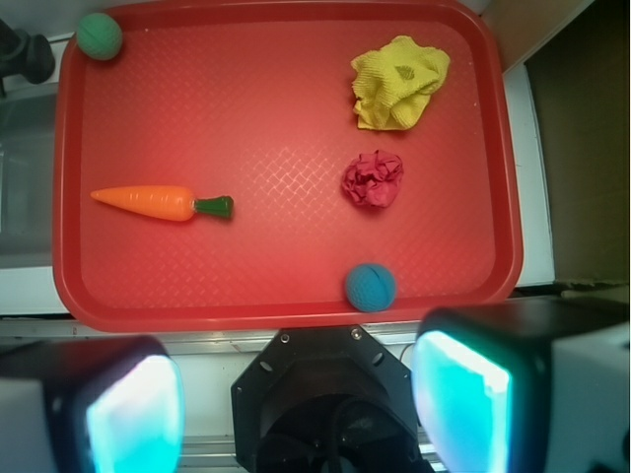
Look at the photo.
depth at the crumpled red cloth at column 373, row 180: 26.5 cm
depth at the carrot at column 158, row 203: 26.4 cm
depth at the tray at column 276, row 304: 28.0 cm
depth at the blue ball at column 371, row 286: 26.0 cm
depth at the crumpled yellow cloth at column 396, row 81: 26.2 cm
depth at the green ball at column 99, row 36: 26.0 cm
